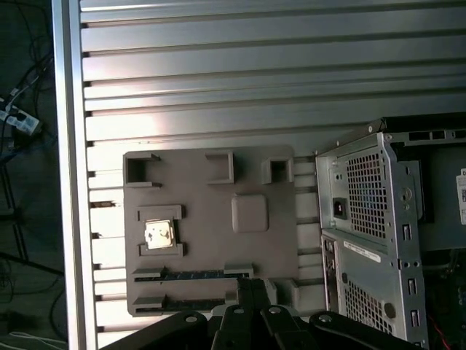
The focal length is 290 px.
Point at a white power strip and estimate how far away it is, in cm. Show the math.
Pixel: (30, 125)
Edges: (16, 127), (24, 112)
Size in the image = sqrt((24 - 16)^2 + (127 - 112)^2) = 17 px
Physical size ≈ 7.1 cm
Distance from the camera = focal length * physical size / size in the image = 290 * 7.1 / 17 = 121.1 cm
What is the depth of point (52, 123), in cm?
120.4
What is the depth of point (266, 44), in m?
0.38
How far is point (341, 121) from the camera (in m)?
0.38
